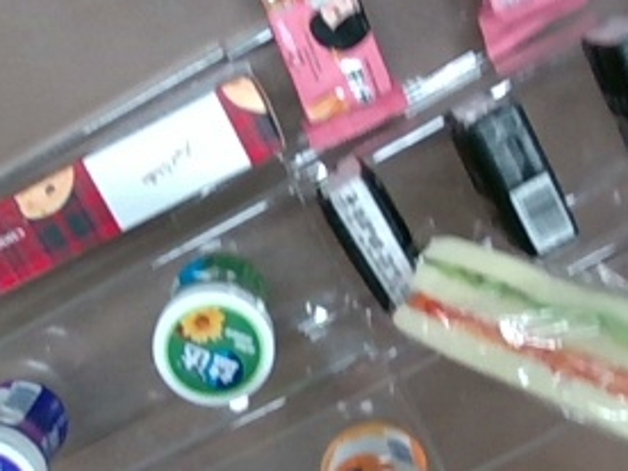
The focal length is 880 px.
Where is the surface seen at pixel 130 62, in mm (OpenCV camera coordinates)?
(-111, -103, 529)

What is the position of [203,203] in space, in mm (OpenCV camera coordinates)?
(-66, -18, 522)

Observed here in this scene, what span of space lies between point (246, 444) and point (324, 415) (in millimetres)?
56

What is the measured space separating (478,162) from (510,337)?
0.089 metres

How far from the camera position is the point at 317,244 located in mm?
529

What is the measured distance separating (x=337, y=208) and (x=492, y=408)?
0.802ft

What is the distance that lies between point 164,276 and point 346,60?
167 mm

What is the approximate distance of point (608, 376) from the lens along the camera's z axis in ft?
1.129

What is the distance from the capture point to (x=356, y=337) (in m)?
0.547

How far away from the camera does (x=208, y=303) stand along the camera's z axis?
38.3 cm

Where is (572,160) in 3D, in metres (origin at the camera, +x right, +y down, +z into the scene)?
(0.157, -0.045, 0.555)

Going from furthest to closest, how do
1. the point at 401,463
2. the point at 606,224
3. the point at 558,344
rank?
the point at 606,224, the point at 401,463, the point at 558,344

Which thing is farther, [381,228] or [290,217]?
[290,217]

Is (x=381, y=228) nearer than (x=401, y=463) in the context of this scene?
No

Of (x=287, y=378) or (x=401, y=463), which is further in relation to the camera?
(x=287, y=378)

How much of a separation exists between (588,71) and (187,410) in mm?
321

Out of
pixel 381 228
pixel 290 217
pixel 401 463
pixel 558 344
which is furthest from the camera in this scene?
pixel 290 217

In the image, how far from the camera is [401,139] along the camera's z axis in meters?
0.490

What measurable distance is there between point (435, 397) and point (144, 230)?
220 mm

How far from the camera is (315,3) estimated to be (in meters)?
0.465

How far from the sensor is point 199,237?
52.2 centimetres

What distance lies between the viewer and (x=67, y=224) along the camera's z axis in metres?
0.431

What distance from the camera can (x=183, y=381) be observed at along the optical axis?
39.1cm
